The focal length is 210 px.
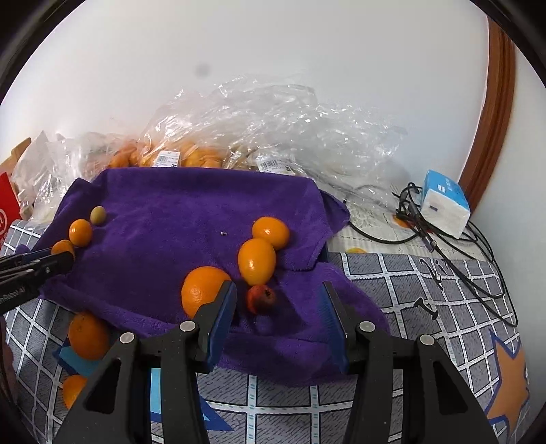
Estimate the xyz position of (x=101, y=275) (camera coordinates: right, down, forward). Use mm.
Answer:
(-174, 43, 151)

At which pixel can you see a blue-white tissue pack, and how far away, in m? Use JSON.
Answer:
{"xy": [444, 208], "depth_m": 0.256}

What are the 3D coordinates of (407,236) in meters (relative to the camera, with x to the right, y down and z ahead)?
(0.181, 0.006, 0.250)

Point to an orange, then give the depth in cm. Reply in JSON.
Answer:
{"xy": [202, 290], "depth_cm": 12.5}

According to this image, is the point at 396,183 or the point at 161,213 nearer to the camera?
the point at 161,213

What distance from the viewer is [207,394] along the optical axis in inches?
4.15

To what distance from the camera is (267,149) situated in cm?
28.4

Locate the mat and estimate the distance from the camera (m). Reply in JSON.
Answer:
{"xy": [427, 273], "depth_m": 0.198}

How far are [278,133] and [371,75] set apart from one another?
21.4 cm

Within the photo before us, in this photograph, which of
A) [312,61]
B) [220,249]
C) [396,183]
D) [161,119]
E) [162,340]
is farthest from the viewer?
[396,183]

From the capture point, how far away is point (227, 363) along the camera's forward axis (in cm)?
11.2

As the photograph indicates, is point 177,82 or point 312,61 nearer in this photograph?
point 312,61

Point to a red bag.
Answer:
(7, 212)

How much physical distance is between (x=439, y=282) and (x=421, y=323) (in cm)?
8.1

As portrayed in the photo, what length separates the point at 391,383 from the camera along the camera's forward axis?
0.045m

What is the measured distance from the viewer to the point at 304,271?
7.17 inches

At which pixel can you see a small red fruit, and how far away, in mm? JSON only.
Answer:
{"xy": [261, 298], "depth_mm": 145}

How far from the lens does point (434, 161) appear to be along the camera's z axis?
35.6 cm

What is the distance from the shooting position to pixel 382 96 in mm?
296

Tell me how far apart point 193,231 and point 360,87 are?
14.34 inches

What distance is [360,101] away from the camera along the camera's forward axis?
31.0 centimetres

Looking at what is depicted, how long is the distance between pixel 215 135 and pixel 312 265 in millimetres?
277
